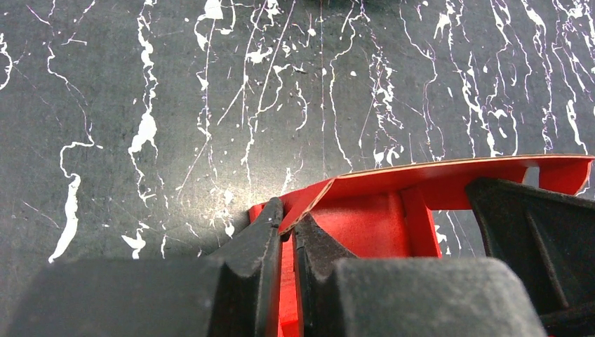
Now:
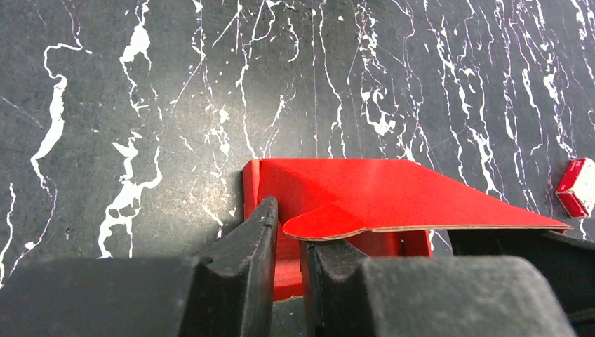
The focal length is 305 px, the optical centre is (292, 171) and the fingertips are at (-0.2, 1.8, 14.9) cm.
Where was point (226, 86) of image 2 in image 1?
[231, 165]
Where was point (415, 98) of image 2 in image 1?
[435, 153]
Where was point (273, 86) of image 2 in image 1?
[279, 158]
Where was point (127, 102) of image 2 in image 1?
[135, 194]
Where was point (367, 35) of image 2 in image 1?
[382, 88]
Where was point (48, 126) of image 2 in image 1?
[64, 225]
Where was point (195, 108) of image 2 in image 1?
[200, 192]
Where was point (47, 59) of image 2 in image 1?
[63, 159]
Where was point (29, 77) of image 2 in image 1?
[47, 179]
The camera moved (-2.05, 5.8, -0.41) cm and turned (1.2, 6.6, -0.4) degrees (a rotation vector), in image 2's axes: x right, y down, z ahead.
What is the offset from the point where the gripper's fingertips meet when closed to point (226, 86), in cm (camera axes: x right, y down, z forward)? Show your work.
In image 1: (231, 165)
Lens distortion: small
With the camera's turn undone = (231, 165) rotated by (-1.2, -6.6, 0.4) degrees = (193, 171)
Disparity in y = 171 − 86 = 85 px
Pixels from centre = 171 − 171 = 0 px
Depth = (focal length × move down − pixels from centre × move ahead) / disparity = (305 × 5.8 − 0 × (-0.41)) / 85 = (1769 − 0) / 85 = 1769 / 85 = 20.8 cm
Right of the camera = (x − centre x) × depth / focal length = (226 − 292) × 20.8 / 305 = -4.5 cm
Down from the camera = (y − centre y) × depth / focal length = (86 − 171) × 20.8 / 305 = -5.8 cm
Offset = (right, down, depth) − fingertips = (-4.5, -5.8, 20.8) − (-0.2, 1.8, 14.9) = (-4.3, -7.6, 5.9) cm
Between the fingers? no
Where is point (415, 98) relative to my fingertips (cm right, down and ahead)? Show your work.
In image 1: (435, 153)
Lens distortion: small
With the camera's turn undone = (435, 153) rotated by (-1.2, -6.6, 0.4) degrees = (394, 161)
Disparity in y = 161 − 98 = 63 px
Pixels from centre = 161 − 171 = -10 px
Depth = (focal length × move down − pixels from centre × move ahead) / disparity = (305 × 5.8 − (-10) × (-0.41)) / 63 = (1769 − 4.1) / 63 = 1764.9 / 63 = 28.0 cm
Right of the camera = (x − centre x) × depth / focal length = (415 − 292) × 28.0 / 305 = 11.3 cm
Down from the camera = (y − centre y) × depth / focal length = (98 − 171) × 28.0 / 305 = -6.7 cm
Offset = (right, down, depth) − fingertips = (11.3, -6.7, 28.0) − (-0.2, 1.8, 14.9) = (11.5, -8.5, 13.1) cm
Between the fingers? no
